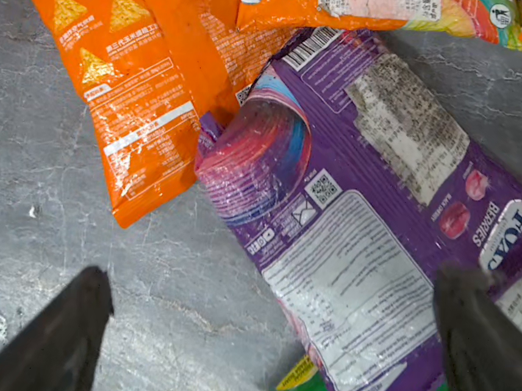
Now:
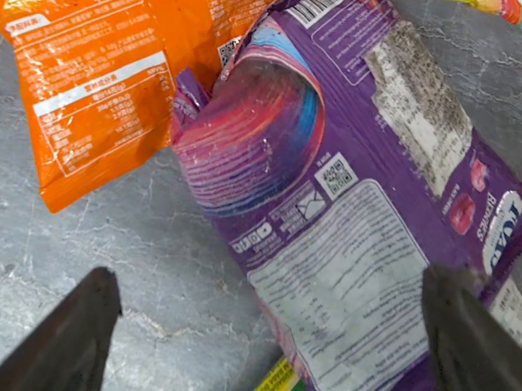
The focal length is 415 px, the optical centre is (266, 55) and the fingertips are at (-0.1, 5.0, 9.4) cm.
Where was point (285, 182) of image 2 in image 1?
[281, 195]
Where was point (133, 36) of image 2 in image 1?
[168, 92]
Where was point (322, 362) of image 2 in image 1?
[333, 352]
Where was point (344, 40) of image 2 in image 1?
[328, 77]
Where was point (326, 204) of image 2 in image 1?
[317, 212]
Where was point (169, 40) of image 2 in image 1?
[195, 92]
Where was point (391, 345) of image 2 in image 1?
[390, 337]
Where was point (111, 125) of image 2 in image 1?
[158, 160]
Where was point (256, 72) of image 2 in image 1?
[256, 109]
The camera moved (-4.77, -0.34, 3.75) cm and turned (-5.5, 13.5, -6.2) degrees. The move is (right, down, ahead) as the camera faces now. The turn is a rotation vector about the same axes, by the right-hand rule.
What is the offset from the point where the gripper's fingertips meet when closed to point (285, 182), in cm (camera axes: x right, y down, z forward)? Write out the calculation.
Same point in image 1: (281, 195)
Lens distortion: small
Without the rotation = (281, 195) rotated by (5.5, -13.5, 6.2) degrees = (170, 150)
Parallax in x = 170 - 285 = -115 px
Pixels from centre = 170 - 266 = -96 px
Depth = (focal length × move right - pixels from centre × move ahead) / parallax = (415 × (-4.77) - (-96) × 3.75) / (-115) = (-1979.55 - (-360)) / (-115) = -1619.55 / (-115) = 14.1 cm
Right of the camera ≈ 0.6 cm
Down from the camera ≈ 4.1 cm
Offset = (right, down, depth) - fingertips = (0.6, 4.1, 14.1) - (-0.1, 5.0, 9.4) = (0.7, -0.9, 4.7) cm
Between the fingers? no
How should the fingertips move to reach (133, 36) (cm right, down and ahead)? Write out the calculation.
Same point in image 1: (168, 92)
Lens distortion: small
Without the rotation = (168, 92) rotated by (5.5, -13.5, 6.2) degrees = (55, 36)
Parallax in x = 55 - 133 = -78 px
Pixels from centre = 55 - 266 = -211 px
Depth = (focal length × move right - pixels from centre × move ahead) / parallax = (415 × (-4.77) - (-211) × 3.75) / (-78) = (-1979.55 - (-791.25)) / (-78) = -1188.3 / (-78) = 15.2 cm
Right of the camera = (x - centre x) × depth / focal length = (133 - 266) × 15.2 / 415 = -4.9 cm
Down from the camera = (y - centre y) × depth / focal length = (36 - 55) × 15.2 / 415 = -0.7 cm
Offset = (right, down, depth) - fingertips = (-4.9, -0.7, 15.2) - (-0.1, 5.0, 9.4) = (-4.8, -5.7, 5.8) cm
Between the fingers? no
